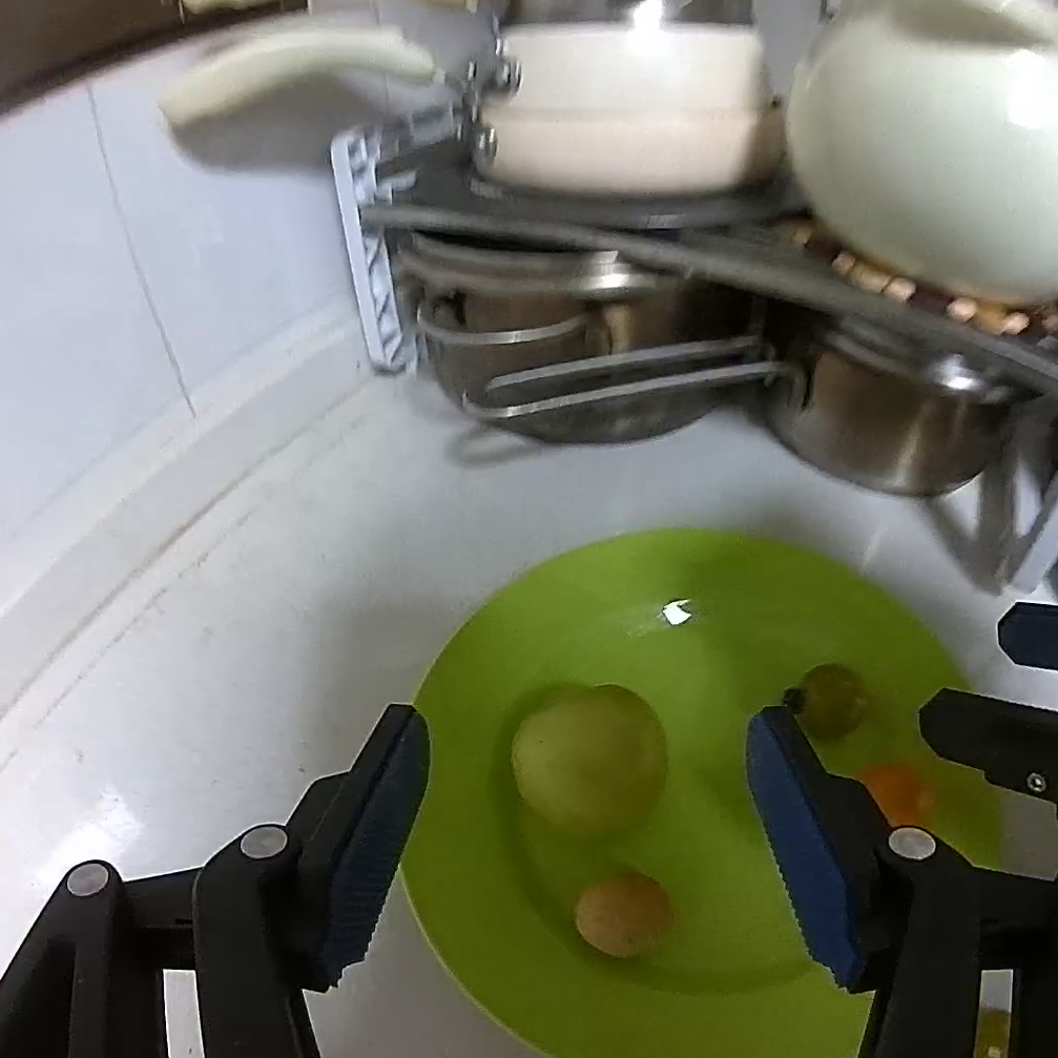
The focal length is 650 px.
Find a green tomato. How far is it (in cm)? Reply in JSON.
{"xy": [592, 751], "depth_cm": 18.4}
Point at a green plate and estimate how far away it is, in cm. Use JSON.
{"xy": [708, 624], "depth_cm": 26.6}
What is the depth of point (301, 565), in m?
0.300
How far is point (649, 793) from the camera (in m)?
0.190
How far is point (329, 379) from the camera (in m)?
0.376
